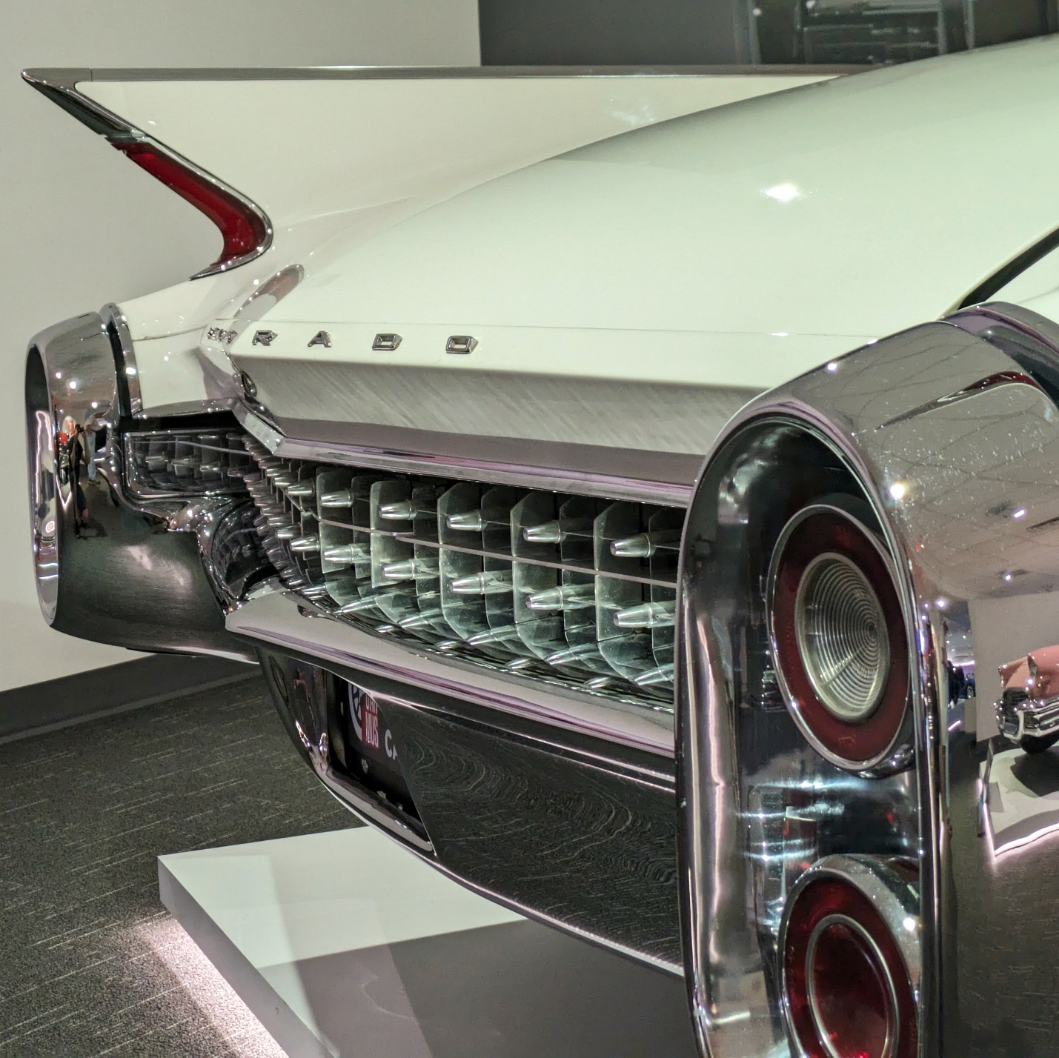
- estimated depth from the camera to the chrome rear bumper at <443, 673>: 1.5 metres
